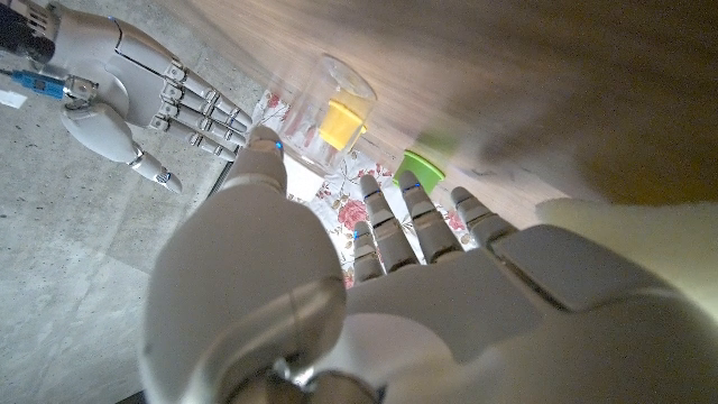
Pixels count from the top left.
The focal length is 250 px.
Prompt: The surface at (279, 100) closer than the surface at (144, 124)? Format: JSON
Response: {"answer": false}

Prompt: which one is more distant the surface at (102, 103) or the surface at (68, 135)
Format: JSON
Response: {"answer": "surface at (68, 135)"}

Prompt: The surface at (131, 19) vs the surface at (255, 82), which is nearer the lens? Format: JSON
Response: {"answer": "surface at (131, 19)"}

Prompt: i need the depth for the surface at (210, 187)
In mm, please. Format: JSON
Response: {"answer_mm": 925}

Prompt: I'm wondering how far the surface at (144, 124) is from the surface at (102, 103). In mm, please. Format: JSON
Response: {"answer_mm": 41}

